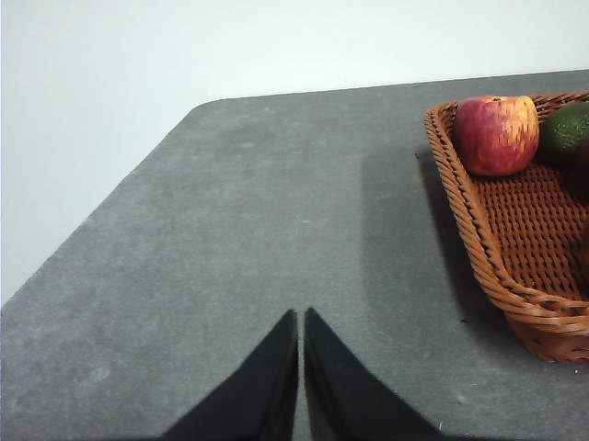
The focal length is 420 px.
Weighing the basket at pixel (x=501, y=266) against the green fruit at pixel (x=567, y=133) for camera distance, the nearer is the basket.
Depth comparison of the spot at pixel (x=272, y=391) and the apple at pixel (x=495, y=133): the farther is the apple at pixel (x=495, y=133).
Taking depth into account, the spot at pixel (x=562, y=58) and the spot at pixel (x=272, y=391) are 756 millimeters apart.
With the spot at pixel (x=376, y=268) set to zero depth, the spot at pixel (x=466, y=16) sits at 313 millimeters.
The spot at pixel (x=23, y=379) sits 261 millimeters from the camera.
The spot at pixel (x=238, y=46) sits 683 millimeters from the camera.
